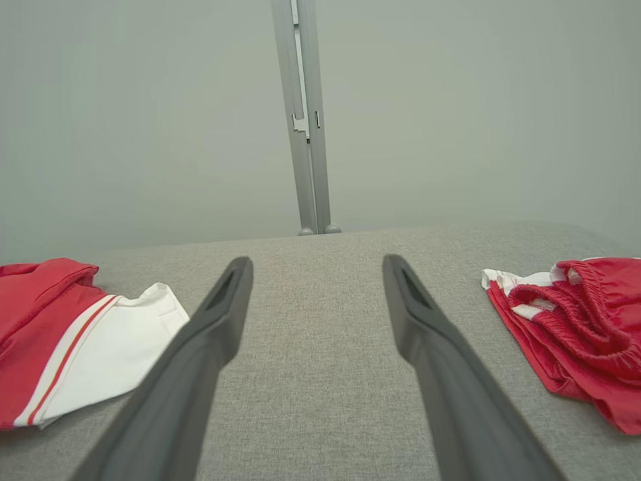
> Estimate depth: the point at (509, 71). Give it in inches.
Estimated at 25.6 in.
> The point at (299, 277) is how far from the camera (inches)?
The point at (299, 277) sits about 14.7 in away.
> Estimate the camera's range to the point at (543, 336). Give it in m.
It's roughly 0.263 m from the lens.
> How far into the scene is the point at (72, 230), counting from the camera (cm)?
It's about 80.6 cm away.
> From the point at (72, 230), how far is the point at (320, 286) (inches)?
31.0 in or so.
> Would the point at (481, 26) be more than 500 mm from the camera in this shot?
Yes
